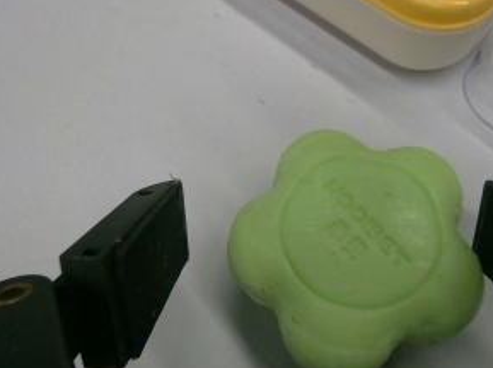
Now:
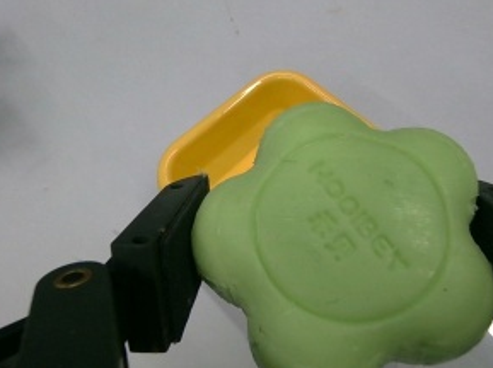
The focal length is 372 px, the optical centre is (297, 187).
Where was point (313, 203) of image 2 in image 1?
moved
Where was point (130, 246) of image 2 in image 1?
on the gripper
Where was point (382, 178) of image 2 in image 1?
moved
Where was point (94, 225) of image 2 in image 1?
out of view
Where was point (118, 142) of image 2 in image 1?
out of view
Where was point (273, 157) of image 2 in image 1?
moved
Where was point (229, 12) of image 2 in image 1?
out of view
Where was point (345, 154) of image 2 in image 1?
moved
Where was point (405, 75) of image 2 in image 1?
out of view
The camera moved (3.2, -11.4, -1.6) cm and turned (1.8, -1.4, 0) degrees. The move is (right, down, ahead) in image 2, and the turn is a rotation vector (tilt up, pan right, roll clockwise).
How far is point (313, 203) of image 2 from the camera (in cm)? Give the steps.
Same point in image 1: it moved, so can't triangulate
Estimated depth ≈ 7.1 cm
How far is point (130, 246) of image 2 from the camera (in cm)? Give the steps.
Same point in image 1: it moves with the camera, so can't triangulate
Estimated depth ≈ 6.6 cm
